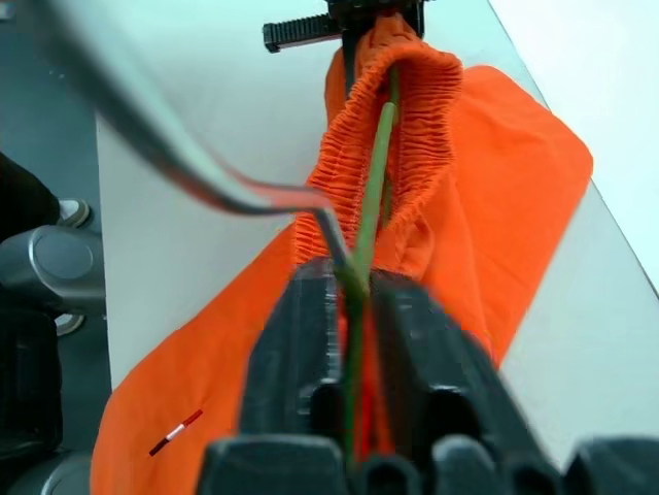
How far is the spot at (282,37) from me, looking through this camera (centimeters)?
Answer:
19.7 cm
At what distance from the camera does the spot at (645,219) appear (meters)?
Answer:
0.301 m
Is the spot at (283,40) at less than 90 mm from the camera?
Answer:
no
